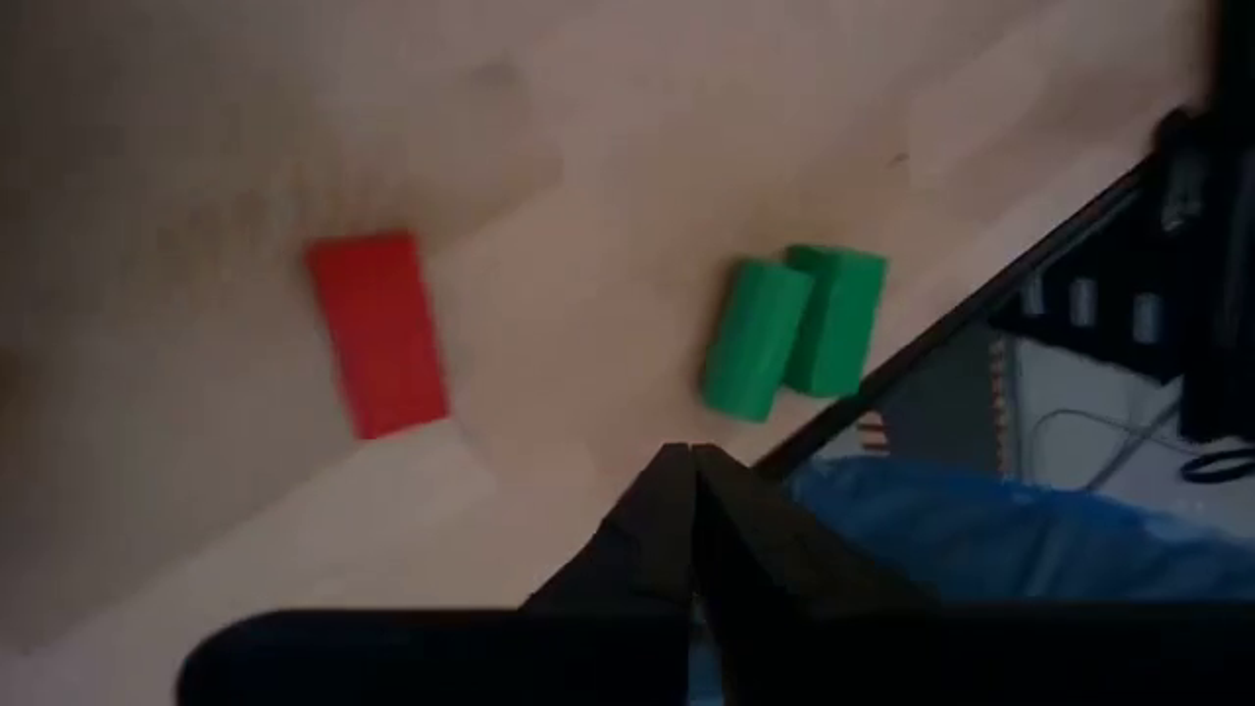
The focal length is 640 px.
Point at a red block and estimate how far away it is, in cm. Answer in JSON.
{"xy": [367, 275], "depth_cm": 18.6}
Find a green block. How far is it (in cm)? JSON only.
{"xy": [848, 271], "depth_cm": 25.9}
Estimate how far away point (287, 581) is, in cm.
21.3
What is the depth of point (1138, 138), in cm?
39.6
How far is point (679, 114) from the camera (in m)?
0.235
